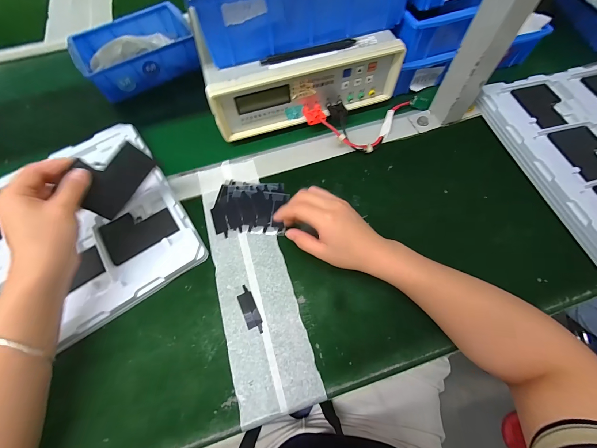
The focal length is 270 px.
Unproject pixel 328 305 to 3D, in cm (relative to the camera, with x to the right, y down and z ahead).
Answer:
(3.7, 9.9, 32.4)

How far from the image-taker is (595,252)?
330 mm

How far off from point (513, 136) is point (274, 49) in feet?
1.230

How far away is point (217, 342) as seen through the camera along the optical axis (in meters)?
0.312

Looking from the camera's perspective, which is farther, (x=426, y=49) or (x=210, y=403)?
(x=426, y=49)

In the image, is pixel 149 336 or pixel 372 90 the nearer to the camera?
pixel 149 336

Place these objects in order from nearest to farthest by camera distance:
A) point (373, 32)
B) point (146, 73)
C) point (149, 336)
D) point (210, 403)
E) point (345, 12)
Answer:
1. point (210, 403)
2. point (149, 336)
3. point (345, 12)
4. point (373, 32)
5. point (146, 73)

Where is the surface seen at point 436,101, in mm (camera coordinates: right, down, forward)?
(220, -196, 426)

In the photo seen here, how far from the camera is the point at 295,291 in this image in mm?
335

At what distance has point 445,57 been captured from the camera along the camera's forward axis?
410 mm

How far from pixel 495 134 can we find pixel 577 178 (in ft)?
0.402

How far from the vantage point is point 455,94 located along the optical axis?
38.8 cm

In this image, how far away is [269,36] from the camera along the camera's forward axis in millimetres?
350

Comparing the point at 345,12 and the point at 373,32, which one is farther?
the point at 373,32

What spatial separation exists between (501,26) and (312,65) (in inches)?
8.75

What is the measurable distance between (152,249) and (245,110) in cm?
23.6

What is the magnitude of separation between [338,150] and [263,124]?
126 mm

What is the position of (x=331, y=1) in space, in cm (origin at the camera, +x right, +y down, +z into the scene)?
(4.1, -27.7, 33.4)

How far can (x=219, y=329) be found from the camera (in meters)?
0.318

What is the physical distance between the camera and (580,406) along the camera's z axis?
8.59 inches

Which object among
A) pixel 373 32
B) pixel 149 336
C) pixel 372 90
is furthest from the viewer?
pixel 372 90

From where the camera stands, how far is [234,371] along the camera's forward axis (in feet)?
0.974

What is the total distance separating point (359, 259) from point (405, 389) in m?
0.325
